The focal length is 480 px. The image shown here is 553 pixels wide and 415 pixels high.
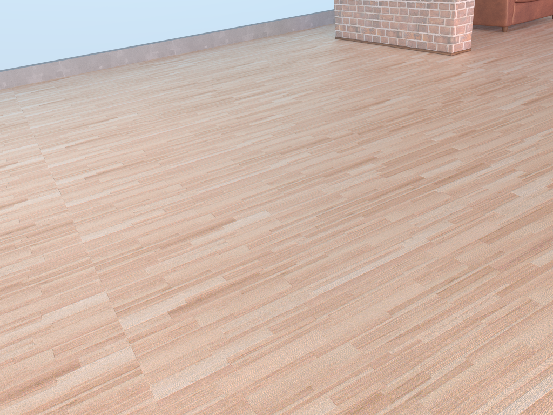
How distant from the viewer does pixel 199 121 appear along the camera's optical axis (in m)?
2.72

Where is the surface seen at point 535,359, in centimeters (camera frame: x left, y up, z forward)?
(-55, -32, 101)

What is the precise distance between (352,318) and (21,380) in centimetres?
79

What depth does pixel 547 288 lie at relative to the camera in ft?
3.94

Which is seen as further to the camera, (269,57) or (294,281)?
(269,57)

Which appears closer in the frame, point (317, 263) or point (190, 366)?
point (190, 366)

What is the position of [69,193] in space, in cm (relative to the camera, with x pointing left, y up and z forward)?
(87, 6, 201)

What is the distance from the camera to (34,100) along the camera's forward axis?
11.7ft

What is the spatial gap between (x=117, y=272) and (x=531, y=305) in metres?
1.14

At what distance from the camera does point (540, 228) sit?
4.72 ft

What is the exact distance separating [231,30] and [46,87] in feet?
6.25

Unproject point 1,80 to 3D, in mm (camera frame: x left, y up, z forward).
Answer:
(2319, 1072, 4036)

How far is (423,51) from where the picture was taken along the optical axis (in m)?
3.73

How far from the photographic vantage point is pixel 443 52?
357 cm

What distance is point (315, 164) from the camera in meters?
2.03

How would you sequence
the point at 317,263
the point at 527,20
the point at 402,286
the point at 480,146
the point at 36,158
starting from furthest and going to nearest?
the point at 527,20, the point at 36,158, the point at 480,146, the point at 317,263, the point at 402,286

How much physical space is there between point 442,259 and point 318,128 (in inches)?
48.3

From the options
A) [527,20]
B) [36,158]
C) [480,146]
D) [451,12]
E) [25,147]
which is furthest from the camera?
[527,20]

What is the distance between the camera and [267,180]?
193cm

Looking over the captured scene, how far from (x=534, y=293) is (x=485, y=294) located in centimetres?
12

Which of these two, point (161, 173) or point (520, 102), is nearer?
point (161, 173)

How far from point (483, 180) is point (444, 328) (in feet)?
2.70

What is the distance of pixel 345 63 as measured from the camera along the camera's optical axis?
3.64 metres
